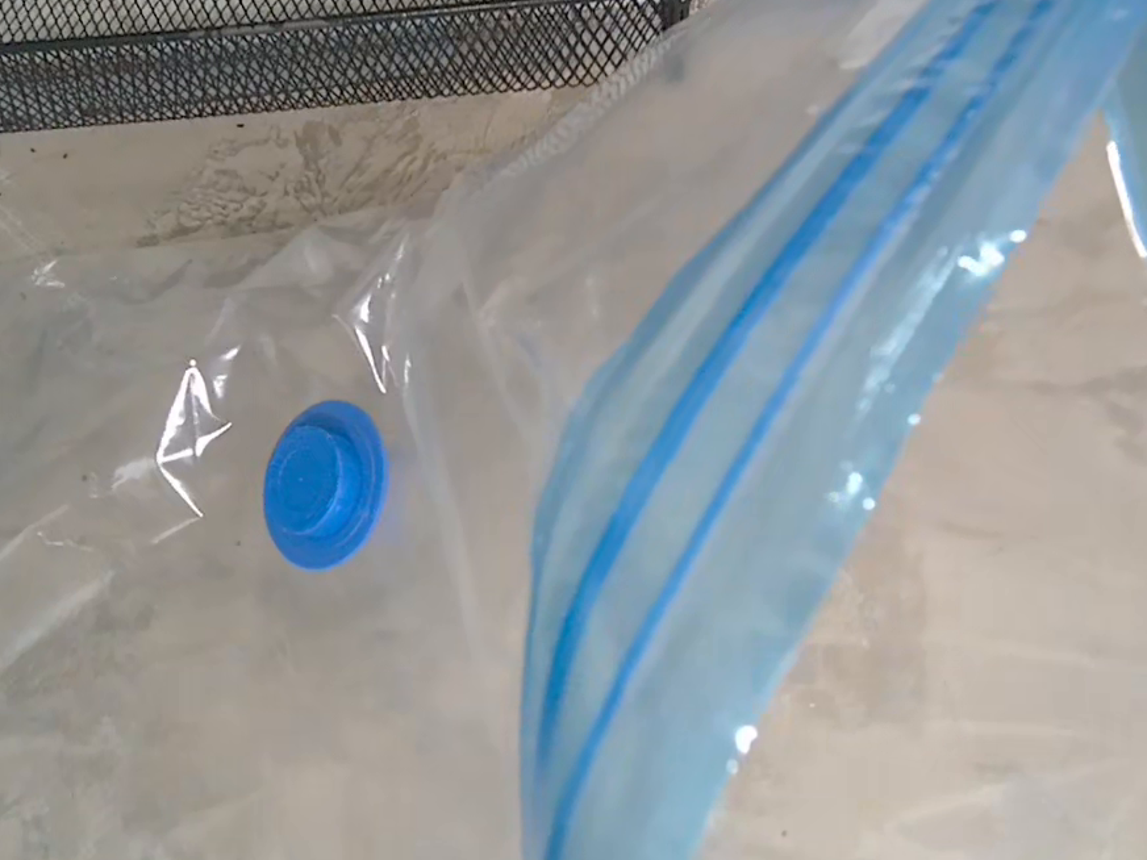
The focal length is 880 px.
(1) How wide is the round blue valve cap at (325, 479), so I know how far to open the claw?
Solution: My estimate is 4.7 centimeters.
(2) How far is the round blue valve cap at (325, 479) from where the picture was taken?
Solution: 34.3 centimeters from the camera.
